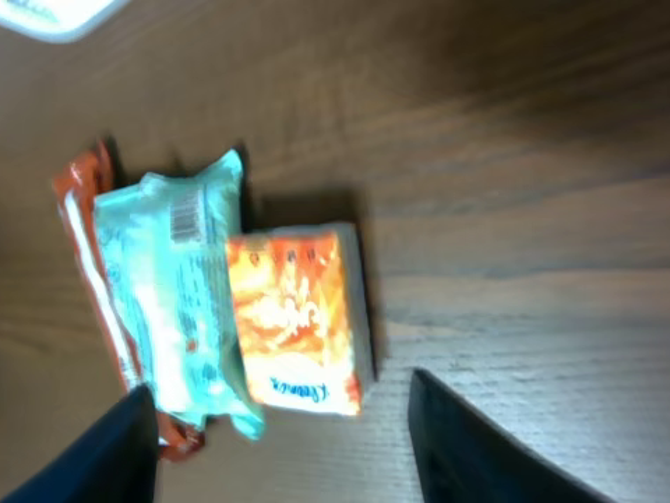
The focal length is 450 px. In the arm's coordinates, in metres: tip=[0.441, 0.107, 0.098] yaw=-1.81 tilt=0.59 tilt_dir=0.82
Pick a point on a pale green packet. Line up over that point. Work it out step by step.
Pale green packet: pixel (168, 218)
Going straight down, the gripper lands at: (402, 300)
Offset right in the image ≈ -0.099 m
Offset up in the image ≈ 0.031 m
Image right, in the arm's axes = (cos(yaw), sin(yaw)) = (cos(-1.81), sin(-1.81)) = (-0.237, -0.972)
Image up, in the arm's axes = (-sin(yaw), cos(yaw)) = (0.972, -0.237)
Move = offset right × image right + offset up × image up = -0.099 × (-0.237, -0.972) + 0.031 × (0.972, -0.237) = (0.054, 0.089) m
New position = tip + move = (0.441, 0.107) + (0.054, 0.089) = (0.495, 0.196) m
Length of the move = √(0.054² + 0.089²) = 0.104 m
Lined up already (within 0.02 m)? 0.104 ≥ 0.02, so no
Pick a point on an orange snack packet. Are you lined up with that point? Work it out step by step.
Orange snack packet: pixel (295, 266)
Going straight down, the gripper lands at: (402, 300)
Offset right in the image ≈ -0.035 m
Offset up in the image ≈ 0.016 m
Image right, in the arm's axes = (cos(yaw), sin(yaw)) = (cos(-1.81), sin(-1.81)) = (-0.237, -0.972)
Image up, in the arm's axes = (-sin(yaw), cos(yaw)) = (0.972, -0.237)
Move = offset right × image right + offset up × image up = -0.035 × (-0.237, -0.972) + 0.016 × (0.972, -0.237) = (0.024, 0.030) m
New position = tip + move = (0.441, 0.107) + (0.024, 0.030) = (0.465, 0.137) m
Length of the move = √(0.024² + 0.030²) = 0.038 m
Lined up (within 0.02 m)? 0.038 ≥ 0.02, so no
